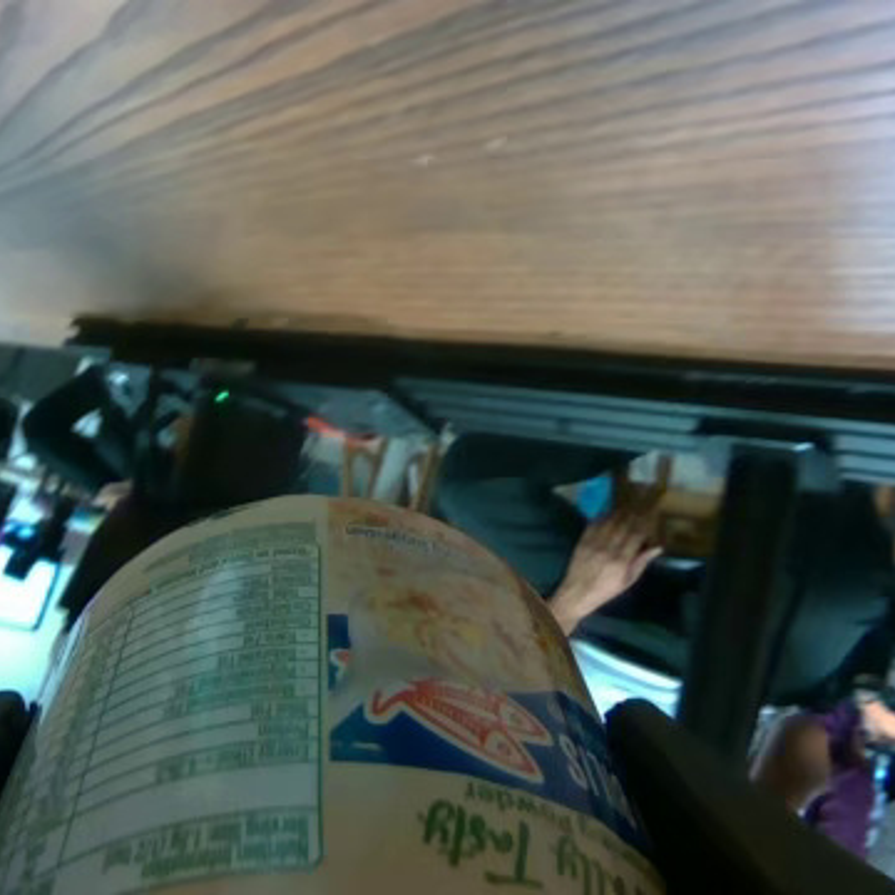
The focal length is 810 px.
(1) Determine the vertical component, in the gripper camera image, of the Pantree snack bag at (316, 732)'s offset from the gripper's pointing line.
Solution: 0.7 in up
(2) camera to the Pantree snack bag at (316, 732) distance pls
Solution: 2.8 in
